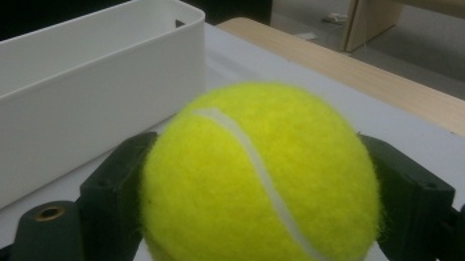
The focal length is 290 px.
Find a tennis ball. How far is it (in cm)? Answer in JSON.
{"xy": [247, 176], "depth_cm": 5.5}
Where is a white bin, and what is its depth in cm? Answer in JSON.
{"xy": [64, 88], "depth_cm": 21.6}
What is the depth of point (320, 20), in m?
2.005
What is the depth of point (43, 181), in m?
0.247
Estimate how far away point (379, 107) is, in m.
0.311
